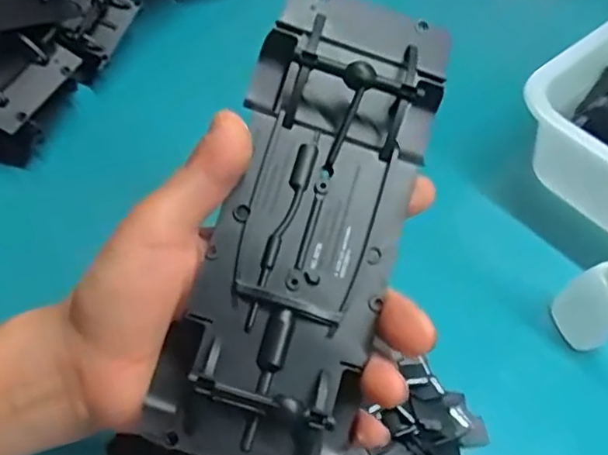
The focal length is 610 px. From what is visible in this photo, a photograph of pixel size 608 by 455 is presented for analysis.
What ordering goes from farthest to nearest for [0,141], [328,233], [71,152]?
1. [71,152]
2. [0,141]
3. [328,233]

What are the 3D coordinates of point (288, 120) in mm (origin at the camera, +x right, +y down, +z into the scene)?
(-7, -41, 242)

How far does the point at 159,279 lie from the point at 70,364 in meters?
0.05

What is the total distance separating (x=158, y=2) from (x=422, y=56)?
10.71 inches

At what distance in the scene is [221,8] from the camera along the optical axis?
50.8 centimetres

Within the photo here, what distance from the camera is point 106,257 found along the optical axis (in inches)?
8.43

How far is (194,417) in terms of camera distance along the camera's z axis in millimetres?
210

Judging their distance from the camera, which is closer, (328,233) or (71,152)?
(328,233)

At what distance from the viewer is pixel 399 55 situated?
0.875 ft

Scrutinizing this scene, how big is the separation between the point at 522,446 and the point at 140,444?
0.19 meters

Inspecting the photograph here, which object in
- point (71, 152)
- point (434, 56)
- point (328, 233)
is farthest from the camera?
point (71, 152)

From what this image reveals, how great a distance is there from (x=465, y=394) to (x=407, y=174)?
140mm

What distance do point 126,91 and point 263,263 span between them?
0.28 m

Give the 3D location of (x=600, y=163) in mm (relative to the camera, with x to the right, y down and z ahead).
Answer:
(173, -36, 380)

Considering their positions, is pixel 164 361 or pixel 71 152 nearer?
pixel 164 361

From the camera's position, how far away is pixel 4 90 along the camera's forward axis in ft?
1.20

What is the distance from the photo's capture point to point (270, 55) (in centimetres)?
26.7

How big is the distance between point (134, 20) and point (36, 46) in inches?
3.36

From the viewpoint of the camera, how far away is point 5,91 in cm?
36.6

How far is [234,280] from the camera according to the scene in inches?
8.73

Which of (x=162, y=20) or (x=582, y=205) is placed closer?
(x=582, y=205)

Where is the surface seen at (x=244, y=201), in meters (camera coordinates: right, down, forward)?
(-0.022, -0.009, 0.230)

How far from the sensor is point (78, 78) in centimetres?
41.5
